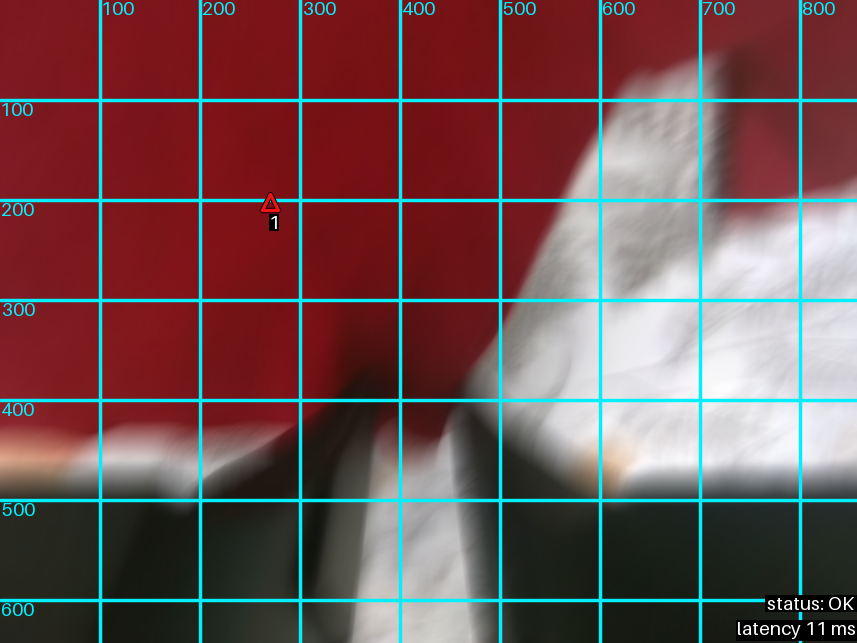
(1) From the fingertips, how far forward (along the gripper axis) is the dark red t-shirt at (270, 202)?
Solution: 1.5cm
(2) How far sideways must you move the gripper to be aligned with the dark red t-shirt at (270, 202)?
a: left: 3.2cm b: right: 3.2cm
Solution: a
